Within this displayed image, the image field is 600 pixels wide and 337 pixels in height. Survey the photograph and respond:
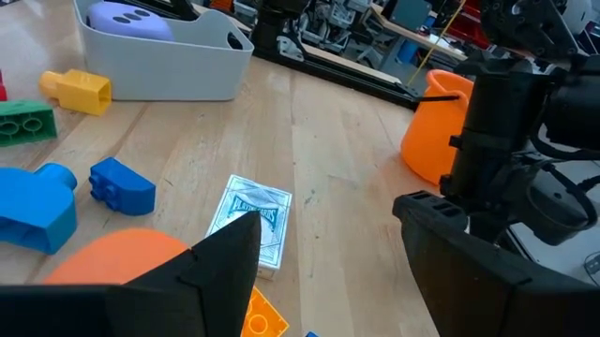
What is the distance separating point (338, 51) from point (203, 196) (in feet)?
6.792

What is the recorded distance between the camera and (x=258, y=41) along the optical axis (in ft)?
1.946

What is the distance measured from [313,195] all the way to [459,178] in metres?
0.155

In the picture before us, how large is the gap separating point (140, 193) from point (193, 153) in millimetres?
104

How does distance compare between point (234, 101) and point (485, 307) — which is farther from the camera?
point (234, 101)

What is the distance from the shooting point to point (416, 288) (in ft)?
1.003

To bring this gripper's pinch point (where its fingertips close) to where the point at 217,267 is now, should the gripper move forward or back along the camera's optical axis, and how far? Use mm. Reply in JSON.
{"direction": "back", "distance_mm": 43}

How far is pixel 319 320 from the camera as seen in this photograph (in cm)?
24.5

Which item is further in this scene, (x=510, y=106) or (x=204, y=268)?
(x=510, y=106)

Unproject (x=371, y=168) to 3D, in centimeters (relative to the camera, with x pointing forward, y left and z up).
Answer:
(44.4, -10.3, 0.1)

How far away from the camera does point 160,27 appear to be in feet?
1.144

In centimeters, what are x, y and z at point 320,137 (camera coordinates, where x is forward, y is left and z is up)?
(45.9, -2.9, 5.0)

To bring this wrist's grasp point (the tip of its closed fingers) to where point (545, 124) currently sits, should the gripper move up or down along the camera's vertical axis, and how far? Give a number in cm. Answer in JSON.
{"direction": "up", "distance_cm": 5.5}

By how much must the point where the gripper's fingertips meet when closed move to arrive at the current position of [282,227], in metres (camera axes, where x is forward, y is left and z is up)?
(0.169, 0.028, -0.035)

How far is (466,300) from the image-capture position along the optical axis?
0.070m

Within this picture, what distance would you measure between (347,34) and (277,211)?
206.8 cm

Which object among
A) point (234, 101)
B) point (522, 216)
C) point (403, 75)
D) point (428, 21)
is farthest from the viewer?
point (403, 75)

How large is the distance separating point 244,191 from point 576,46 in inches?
11.64

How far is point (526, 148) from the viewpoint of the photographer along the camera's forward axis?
0.259 metres

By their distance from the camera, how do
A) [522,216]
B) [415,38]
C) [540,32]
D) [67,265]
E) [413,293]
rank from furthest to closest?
1. [415,38]
2. [413,293]
3. [522,216]
4. [540,32]
5. [67,265]

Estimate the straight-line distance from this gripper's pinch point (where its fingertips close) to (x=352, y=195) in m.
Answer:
0.279

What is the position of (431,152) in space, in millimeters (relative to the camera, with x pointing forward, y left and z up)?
(439, -190, 26)

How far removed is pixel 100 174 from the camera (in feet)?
0.772

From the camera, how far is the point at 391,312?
10.82 inches

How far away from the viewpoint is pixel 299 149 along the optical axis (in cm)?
41.7

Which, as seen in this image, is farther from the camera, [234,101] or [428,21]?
[428,21]

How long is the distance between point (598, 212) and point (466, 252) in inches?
9.72
